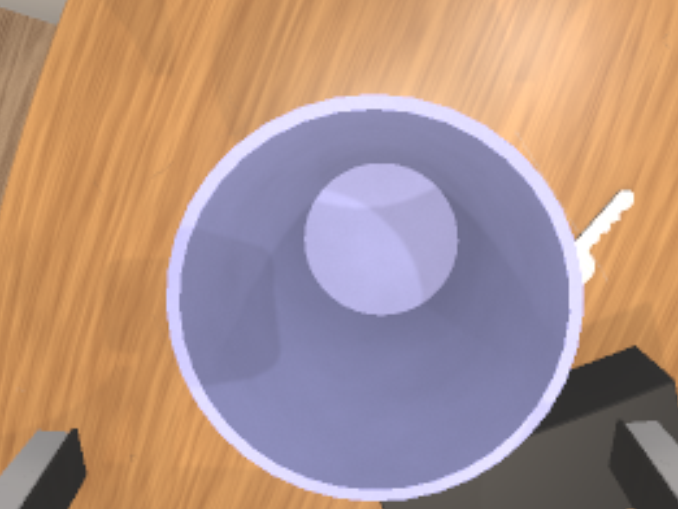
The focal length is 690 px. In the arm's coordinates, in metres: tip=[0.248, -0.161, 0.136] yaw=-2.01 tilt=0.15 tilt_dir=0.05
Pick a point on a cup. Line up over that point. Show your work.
Cup: at (375, 297)
Where the gripper would land: (371, 286)
Error right in the picture ≈ 0.002 m
Error up in the picture ≈ -0.004 m
Picture right, in the arm's axes = (cos(yaw), sin(yaw)) = (cos(-2.01), sin(-2.01)) = (-0.425, -0.905)
Picture up, in the arm's axes = (-sin(yaw), cos(yaw)) = (0.905, -0.425)
Move = error right × picture right + error up × picture up = 0.002 × (-0.425, -0.905) + (-0.004) × (0.905, -0.425) = (-0.004, 0.000) m
Goal = tip + move = (0.248, -0.161) + (-0.004, 0.000) = (0.244, -0.161) m
Length of the move = √((-0.004)² + 0.000²) = 0.004 m
Lined up before moving (within 0.02 m)? 0.004 < 0.02, so yes
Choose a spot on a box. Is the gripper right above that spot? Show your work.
Box: at (541, 471)
Where the gripper would land: (371, 286)
Error right in the picture ≈ 0.059 m
Error up in the picture ≈ -0.057 m
Picture right, in the arm's axes = (cos(yaw), sin(yaw)) = (cos(-2.01), sin(-2.01)) = (-0.425, -0.905)
Picture up, in the arm's axes = (-sin(yaw), cos(yaw)) = (0.905, -0.425)
Move = error right × picture right + error up × picture up = 0.059 × (-0.425, -0.905) + (-0.057) × (0.905, -0.425) = (-0.077, -0.029) m
Goal = tip + move = (0.248, -0.161) + (-0.077, -0.029) = (0.171, -0.190) m
Length of the move = √((-0.077)² + (-0.029)²) = 0.082 m
Lined up (within 0.02 m)? 0.082 ≥ 0.02, so no
